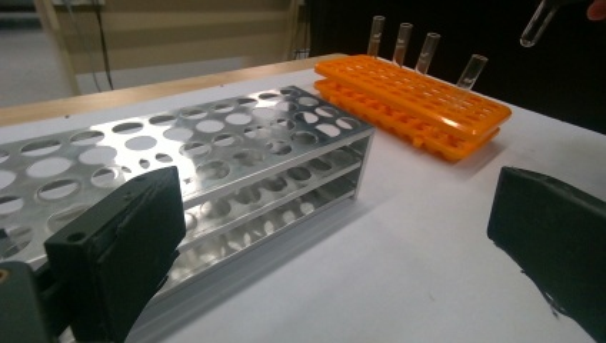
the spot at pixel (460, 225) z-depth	274 mm
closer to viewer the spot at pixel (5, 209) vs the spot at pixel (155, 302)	the spot at pixel (5, 209)
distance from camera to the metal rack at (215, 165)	182 mm
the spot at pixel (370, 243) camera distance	245 mm
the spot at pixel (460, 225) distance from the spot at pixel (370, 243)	92 mm
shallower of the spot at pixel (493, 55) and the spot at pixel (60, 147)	the spot at pixel (60, 147)
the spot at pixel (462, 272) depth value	232 mm
